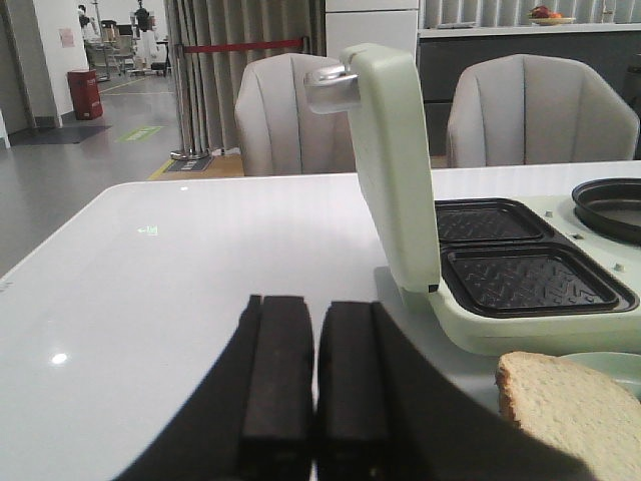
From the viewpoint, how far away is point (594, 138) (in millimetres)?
1289

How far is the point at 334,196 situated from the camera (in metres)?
0.787

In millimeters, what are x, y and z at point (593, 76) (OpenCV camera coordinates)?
(714, -371, 1300)

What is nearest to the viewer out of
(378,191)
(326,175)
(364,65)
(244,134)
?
(364,65)

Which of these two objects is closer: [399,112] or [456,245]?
[399,112]

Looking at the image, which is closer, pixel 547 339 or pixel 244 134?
pixel 547 339

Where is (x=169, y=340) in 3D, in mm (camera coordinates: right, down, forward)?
(-135, 109, 441)

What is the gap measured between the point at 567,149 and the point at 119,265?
3.932 ft

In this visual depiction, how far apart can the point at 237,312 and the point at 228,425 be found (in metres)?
0.418

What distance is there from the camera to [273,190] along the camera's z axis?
2.716ft

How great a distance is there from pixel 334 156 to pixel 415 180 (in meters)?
1.452

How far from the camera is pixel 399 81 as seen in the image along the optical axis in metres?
0.300

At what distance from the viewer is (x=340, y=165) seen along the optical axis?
175.7 cm

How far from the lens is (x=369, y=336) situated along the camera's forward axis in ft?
0.330

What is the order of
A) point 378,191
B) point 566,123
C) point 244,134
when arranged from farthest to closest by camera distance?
point 244,134 > point 566,123 > point 378,191

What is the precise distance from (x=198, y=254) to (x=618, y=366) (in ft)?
1.463

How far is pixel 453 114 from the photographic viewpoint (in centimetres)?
129.9

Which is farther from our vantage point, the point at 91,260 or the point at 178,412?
the point at 91,260

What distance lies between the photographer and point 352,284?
0.525 meters

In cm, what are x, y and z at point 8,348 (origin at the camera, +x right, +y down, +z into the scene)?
(-27.6, 11.5, 43.7)

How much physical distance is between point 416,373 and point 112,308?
18.54 inches

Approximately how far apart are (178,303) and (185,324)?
4.1 centimetres

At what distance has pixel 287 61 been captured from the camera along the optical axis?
172.5 cm
